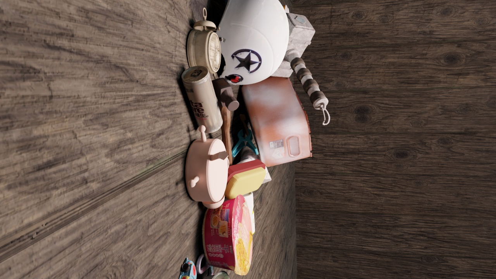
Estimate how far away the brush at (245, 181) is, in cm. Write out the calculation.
Edge pixels: (227, 179), (264, 179)
Real span parallel to the image plane ≈ 9.3 cm
Span in pixels = 264 - 227 = 37 px
Focal length ≈ 360 px
Depth = focal length × real span / span in pixels = 360 × 9.3 / 37 = 90.5 cm
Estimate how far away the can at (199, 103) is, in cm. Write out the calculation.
Edge pixels: (192, 67), (214, 132)
Real span parallel to the image plane ≈ 13.8 cm
Span in pixels = √((214 - 192)² + (132 - 67)²) = 69 px
Depth = focal length × real span / span in pixels = 360 × 13.8 / 69 = 72.0 cm
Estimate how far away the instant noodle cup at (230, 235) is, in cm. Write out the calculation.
Edge pixels: (238, 195), (238, 275)
Real span parallel to the image plane ≈ 18.3 cm
Span in pixels = 275 - 195 = 80 px
Depth = focal length × real span / span in pixels = 360 × 18.3 / 80 = 82.3 cm
